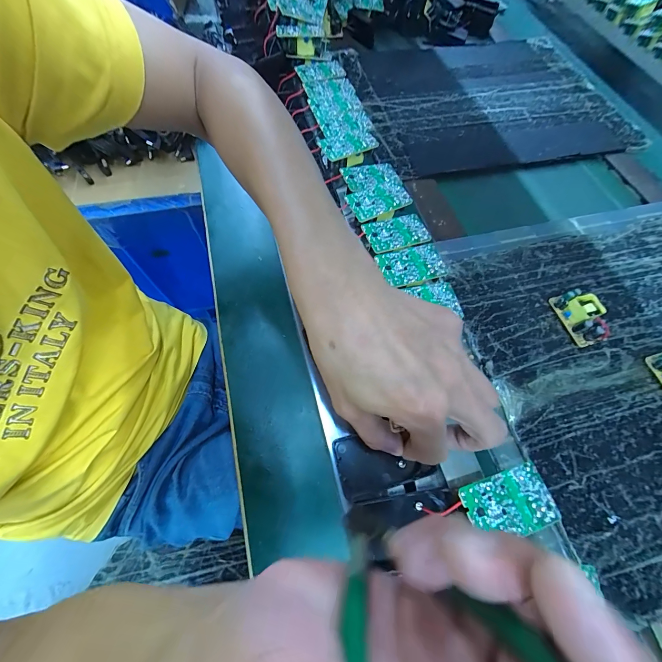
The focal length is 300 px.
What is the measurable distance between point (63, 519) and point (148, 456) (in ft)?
0.360

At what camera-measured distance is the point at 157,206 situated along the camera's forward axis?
0.450 metres

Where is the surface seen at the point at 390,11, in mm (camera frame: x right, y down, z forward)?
(127, -680, 638)

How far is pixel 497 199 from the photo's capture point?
44.0 centimetres

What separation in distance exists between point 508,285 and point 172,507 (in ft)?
1.598

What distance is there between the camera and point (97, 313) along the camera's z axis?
0.337 meters

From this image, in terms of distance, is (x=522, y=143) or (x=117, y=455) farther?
(x=522, y=143)

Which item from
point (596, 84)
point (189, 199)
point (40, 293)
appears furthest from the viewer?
point (596, 84)

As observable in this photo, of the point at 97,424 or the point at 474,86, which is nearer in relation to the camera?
the point at 97,424

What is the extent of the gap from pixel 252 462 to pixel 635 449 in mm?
371

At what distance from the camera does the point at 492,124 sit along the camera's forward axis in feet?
1.673

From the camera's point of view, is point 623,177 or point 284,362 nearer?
point 284,362

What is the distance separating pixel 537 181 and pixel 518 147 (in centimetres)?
7.2

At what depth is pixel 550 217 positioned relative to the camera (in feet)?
1.402

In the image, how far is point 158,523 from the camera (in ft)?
1.199

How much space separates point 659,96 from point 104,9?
32.87 inches

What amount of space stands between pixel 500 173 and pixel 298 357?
43.1 cm

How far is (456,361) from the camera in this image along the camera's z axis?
0.170 meters

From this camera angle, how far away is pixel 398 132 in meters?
0.486

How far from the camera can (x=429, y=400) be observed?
6.14 inches

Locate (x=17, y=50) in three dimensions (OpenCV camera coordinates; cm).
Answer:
(-17.6, -15.7, 16.8)

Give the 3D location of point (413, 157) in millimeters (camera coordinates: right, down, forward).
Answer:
(129, -269, 465)

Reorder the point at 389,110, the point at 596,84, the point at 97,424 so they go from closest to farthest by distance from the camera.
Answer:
the point at 97,424 < the point at 389,110 < the point at 596,84
